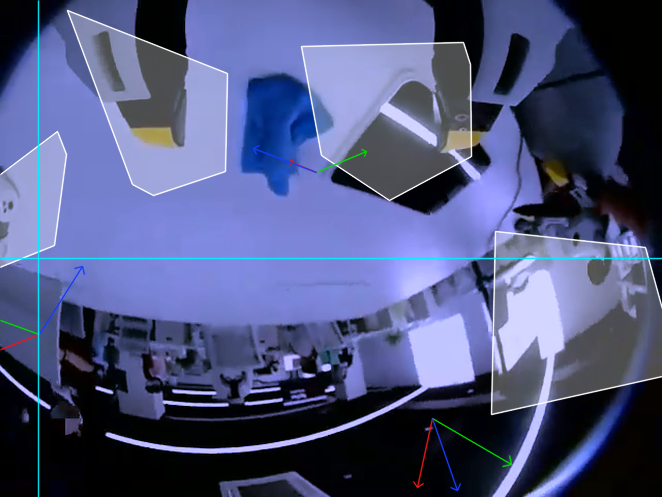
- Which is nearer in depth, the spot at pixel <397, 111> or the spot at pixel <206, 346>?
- the spot at pixel <397, 111>
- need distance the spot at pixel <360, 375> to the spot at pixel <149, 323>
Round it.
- 5.8 m
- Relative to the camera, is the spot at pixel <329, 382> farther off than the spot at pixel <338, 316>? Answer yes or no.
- yes
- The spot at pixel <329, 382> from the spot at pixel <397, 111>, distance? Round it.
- 4.4 m
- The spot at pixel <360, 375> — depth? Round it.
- 5.7 m
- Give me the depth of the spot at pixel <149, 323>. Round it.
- 2.1 m
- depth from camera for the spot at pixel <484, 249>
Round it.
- 0.6 m
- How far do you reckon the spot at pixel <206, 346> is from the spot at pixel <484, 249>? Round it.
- 1.9 m
